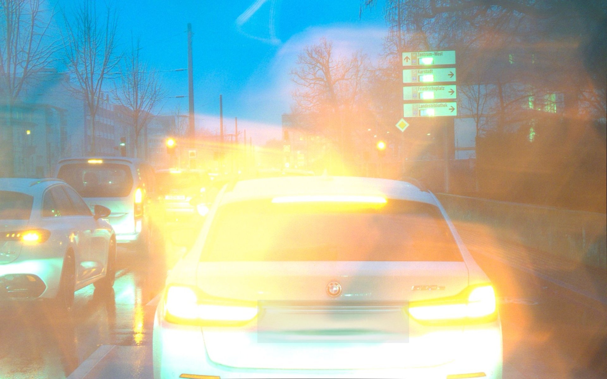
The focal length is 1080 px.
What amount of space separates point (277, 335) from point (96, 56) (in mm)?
30308

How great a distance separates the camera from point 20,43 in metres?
24.3

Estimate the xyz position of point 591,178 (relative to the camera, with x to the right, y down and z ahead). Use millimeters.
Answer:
(5380, -133, 20092)

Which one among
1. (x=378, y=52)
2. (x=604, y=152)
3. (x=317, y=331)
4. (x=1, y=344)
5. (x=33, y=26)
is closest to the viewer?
(x=317, y=331)

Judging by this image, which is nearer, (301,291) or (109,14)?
(301,291)

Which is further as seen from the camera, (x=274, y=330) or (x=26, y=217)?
(x=26, y=217)

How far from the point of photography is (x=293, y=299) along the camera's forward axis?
16.4 ft

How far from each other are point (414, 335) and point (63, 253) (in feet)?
21.5

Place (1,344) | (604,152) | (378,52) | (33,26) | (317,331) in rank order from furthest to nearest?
(378,52), (33,26), (604,152), (1,344), (317,331)

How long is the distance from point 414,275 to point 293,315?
59 cm

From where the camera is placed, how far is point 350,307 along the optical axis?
497cm

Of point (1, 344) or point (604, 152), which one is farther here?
point (604, 152)

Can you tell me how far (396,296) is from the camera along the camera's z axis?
4998mm

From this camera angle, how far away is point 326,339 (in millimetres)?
4956

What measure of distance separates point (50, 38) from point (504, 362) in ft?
69.9

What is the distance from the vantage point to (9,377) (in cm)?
1036

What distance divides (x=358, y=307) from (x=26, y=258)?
6.28 meters

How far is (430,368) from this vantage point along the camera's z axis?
4.98 m

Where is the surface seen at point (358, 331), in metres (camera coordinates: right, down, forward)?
(0.26, 0.67, 4.98)

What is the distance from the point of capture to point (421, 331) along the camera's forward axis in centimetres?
502

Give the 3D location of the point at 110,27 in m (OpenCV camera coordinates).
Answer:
(-6.05, -4.95, 34.22)

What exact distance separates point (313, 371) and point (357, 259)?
0.55 meters

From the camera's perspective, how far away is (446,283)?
16.4ft
